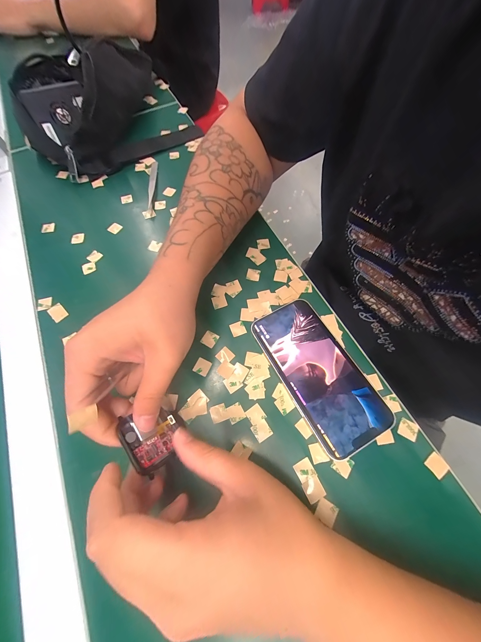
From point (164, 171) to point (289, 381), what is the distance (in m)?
0.361

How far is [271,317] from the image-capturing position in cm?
25.0

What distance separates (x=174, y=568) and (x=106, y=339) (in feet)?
0.413

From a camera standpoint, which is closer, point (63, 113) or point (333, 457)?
point (333, 457)

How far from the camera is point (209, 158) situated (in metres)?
0.242

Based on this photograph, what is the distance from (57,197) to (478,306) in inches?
19.09

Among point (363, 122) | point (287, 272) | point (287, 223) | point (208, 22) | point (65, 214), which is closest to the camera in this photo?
point (363, 122)

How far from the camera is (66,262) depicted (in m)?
0.295

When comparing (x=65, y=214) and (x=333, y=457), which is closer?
(x=333, y=457)

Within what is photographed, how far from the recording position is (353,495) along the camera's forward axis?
21.2 cm

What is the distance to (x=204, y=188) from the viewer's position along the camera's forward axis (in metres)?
0.231

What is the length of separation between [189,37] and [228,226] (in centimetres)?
92.7

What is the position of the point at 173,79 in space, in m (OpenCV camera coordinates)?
(-0.208, -0.754, 0.736)

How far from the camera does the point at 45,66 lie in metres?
0.352

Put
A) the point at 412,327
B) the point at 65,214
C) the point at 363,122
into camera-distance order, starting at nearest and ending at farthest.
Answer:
the point at 363,122 < the point at 412,327 < the point at 65,214

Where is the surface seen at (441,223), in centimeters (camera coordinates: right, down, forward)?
(13.4, -6.5, 15.7)

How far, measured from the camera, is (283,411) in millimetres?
220

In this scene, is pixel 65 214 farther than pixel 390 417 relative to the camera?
Yes

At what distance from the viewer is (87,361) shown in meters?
0.152

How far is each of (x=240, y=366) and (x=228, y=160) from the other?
21.2 centimetres

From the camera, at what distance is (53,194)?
33.7 centimetres

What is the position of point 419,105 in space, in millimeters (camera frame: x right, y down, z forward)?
(113, -136, 149)

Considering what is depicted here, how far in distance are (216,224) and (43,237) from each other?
25.9 cm
